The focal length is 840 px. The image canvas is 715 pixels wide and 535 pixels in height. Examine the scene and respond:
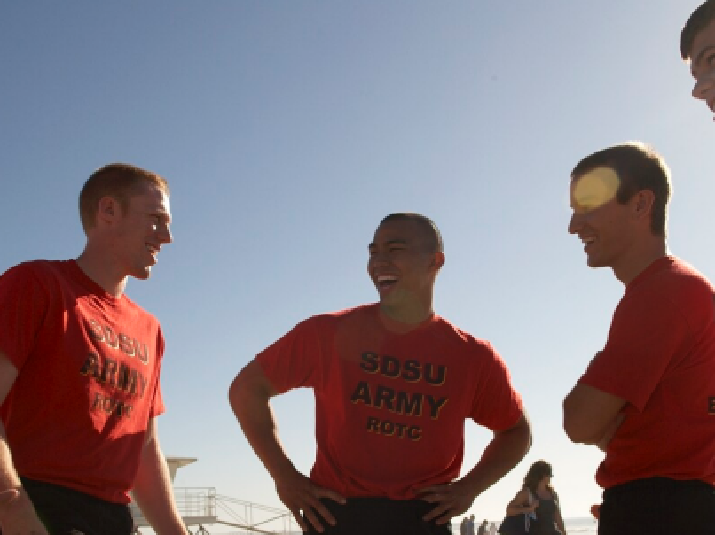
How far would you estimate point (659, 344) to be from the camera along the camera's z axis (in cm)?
357

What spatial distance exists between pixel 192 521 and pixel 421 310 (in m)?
23.4

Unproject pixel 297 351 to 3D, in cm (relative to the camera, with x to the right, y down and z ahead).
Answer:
(-36, 51, 504)

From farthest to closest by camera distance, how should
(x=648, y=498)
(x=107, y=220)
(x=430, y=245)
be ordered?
(x=430, y=245) > (x=107, y=220) > (x=648, y=498)

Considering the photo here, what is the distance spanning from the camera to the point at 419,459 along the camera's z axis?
4697mm

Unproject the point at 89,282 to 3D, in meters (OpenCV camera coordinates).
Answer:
(-1.39, 0.08, 4.29)

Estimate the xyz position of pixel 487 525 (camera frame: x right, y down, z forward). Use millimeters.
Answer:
(5410, 10835, 35679)

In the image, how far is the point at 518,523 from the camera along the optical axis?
1075 centimetres

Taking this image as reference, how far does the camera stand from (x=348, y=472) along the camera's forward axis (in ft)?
15.3

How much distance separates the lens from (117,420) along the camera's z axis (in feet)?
13.1

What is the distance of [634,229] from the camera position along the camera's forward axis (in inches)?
159

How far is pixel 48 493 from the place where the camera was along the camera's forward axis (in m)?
3.65

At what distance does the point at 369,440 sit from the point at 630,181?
1937 mm

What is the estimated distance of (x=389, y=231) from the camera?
5428 mm

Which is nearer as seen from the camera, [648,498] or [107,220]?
[648,498]

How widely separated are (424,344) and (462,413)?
457 millimetres

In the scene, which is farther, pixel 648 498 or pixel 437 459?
pixel 437 459

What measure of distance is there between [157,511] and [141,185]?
1.79 metres

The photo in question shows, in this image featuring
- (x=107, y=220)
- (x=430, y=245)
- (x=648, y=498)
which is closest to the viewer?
(x=648, y=498)

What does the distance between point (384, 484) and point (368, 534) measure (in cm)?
28

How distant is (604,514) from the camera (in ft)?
12.2

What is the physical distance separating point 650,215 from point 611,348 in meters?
0.77
